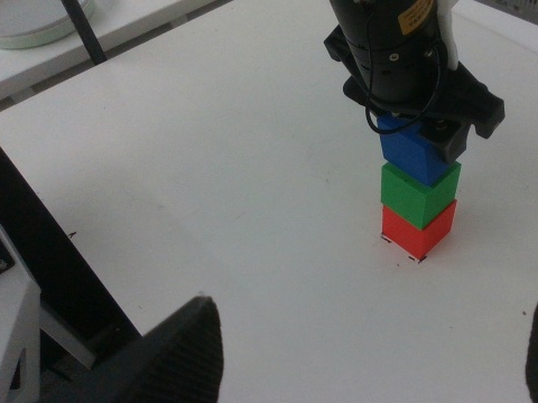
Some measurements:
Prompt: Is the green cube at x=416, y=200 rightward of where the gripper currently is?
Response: yes

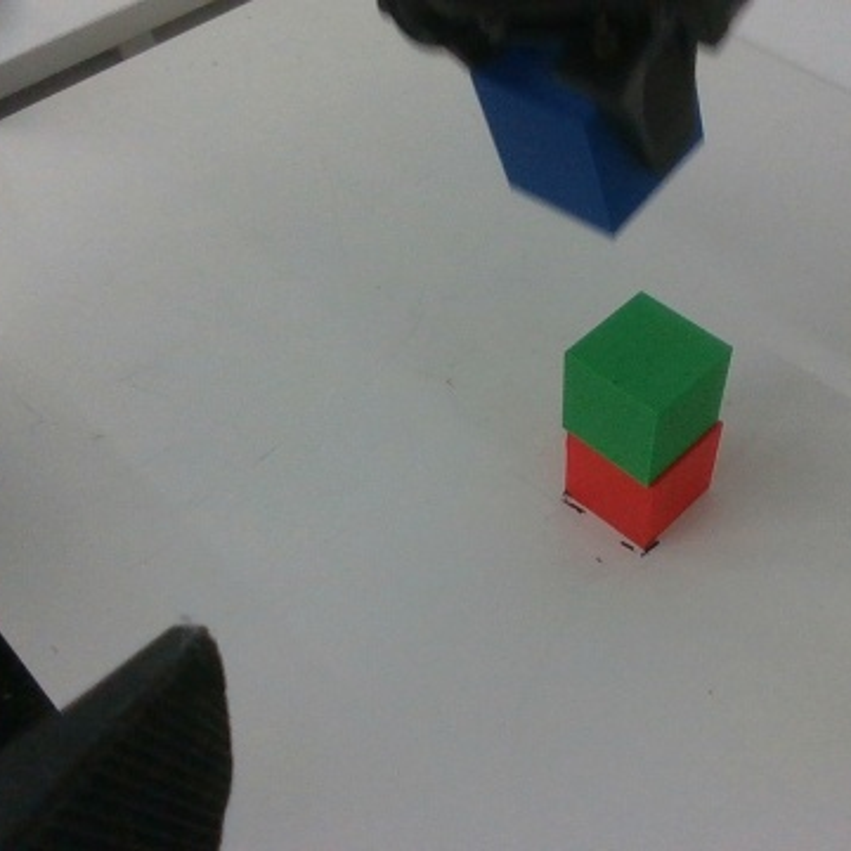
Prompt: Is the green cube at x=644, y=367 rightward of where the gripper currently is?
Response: yes

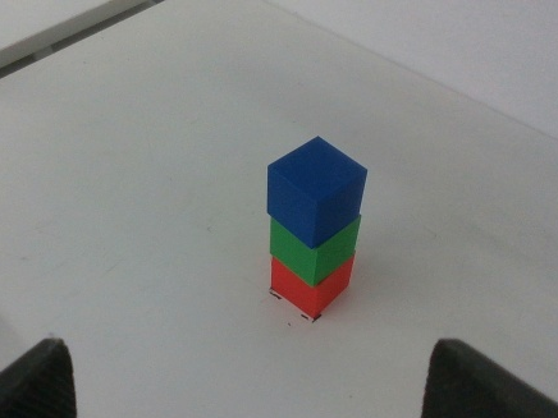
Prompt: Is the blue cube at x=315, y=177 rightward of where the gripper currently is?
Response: yes

